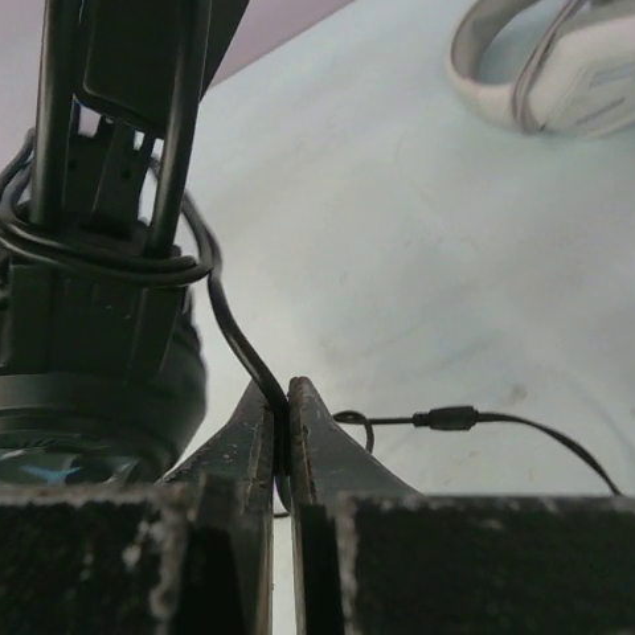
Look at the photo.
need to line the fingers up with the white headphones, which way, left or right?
Right.

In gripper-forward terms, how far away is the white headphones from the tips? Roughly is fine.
Approximately 31 centimeters.

